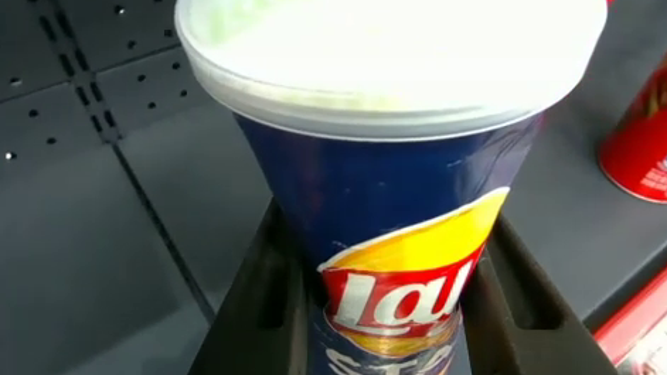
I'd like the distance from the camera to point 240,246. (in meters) 0.289m
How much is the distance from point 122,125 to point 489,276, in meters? 0.315m
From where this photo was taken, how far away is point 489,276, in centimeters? 8.9cm
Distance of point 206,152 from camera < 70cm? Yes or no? yes
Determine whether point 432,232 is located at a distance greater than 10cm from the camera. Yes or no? no
